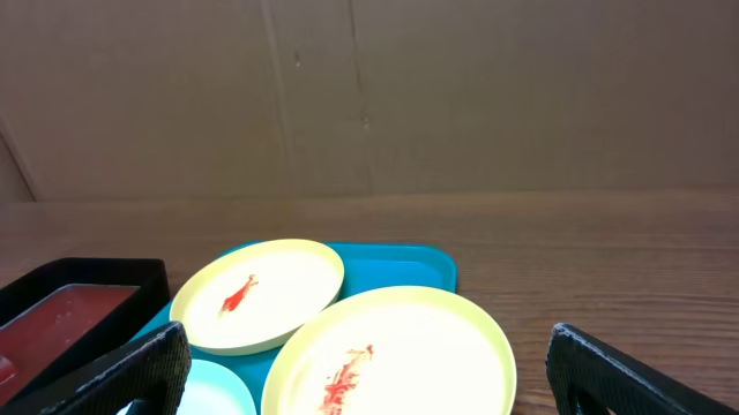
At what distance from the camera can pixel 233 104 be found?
0.65m

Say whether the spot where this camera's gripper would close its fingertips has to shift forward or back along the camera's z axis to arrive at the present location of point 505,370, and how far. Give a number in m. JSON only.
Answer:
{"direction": "forward", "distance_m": 0.170}

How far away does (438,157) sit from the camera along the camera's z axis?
59.6cm

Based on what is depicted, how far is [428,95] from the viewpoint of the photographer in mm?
560

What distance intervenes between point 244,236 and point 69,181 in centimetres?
56.1

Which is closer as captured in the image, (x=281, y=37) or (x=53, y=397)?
(x=53, y=397)

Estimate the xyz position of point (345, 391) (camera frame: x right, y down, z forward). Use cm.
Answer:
(-1.5, 14.1, 28.2)

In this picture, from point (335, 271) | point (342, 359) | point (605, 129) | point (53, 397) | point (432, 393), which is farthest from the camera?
point (605, 129)

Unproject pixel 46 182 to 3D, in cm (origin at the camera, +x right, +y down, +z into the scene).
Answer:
(-73.5, -5.4, 85.2)

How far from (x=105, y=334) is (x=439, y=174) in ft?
1.57

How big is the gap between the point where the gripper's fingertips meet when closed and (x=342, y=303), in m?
0.26

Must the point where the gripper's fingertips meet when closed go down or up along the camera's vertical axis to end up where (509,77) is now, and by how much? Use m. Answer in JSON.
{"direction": "up", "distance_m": 0.215}

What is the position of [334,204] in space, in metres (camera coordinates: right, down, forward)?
(-0.054, -0.002, 0.632)

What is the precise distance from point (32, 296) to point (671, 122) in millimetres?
847

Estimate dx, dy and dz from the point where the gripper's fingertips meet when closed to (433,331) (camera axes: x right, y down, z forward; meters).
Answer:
(0.058, 0.073, 0.225)

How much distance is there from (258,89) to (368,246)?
349mm

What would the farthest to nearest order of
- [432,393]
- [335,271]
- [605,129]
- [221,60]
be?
[221,60] → [605,129] → [335,271] → [432,393]

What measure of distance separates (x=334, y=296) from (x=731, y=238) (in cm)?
43.2

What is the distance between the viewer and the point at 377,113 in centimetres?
59.1

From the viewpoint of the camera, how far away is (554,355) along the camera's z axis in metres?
0.09

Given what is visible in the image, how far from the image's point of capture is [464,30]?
51.3cm

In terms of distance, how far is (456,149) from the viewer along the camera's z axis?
0.58m

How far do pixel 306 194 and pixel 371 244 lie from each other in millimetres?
235

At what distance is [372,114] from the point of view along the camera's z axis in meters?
0.59

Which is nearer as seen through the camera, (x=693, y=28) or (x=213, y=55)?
(x=693, y=28)

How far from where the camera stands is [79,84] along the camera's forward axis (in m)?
0.71

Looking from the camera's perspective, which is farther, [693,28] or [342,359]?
[693,28]
